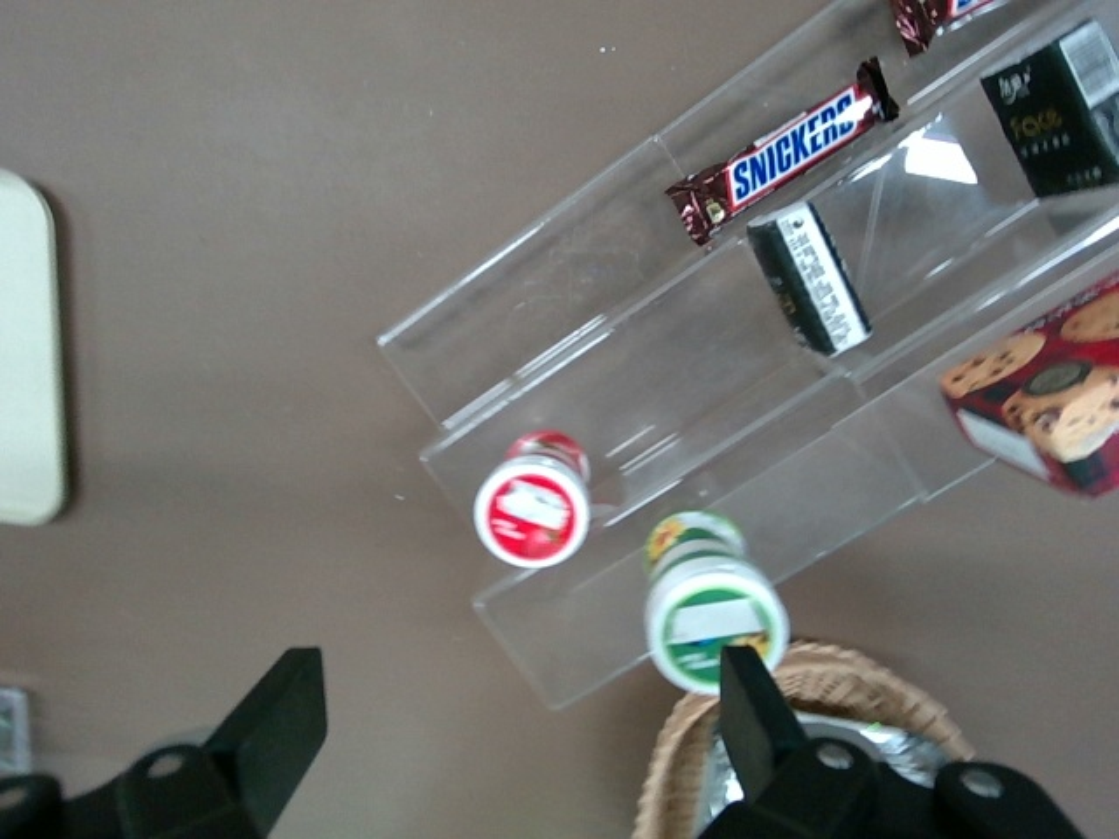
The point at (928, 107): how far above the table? 1.5 centimetres
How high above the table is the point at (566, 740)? 0.0 centimetres
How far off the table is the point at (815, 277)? 13.8 centimetres
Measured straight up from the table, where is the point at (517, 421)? 6.4 centimetres
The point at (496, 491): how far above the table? 17.1 centimetres
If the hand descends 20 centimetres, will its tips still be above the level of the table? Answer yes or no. yes
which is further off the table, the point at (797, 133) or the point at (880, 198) the point at (797, 133)
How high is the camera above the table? 48.3 centimetres
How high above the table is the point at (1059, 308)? 15.4 centimetres
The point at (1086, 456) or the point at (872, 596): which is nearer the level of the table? the point at (872, 596)
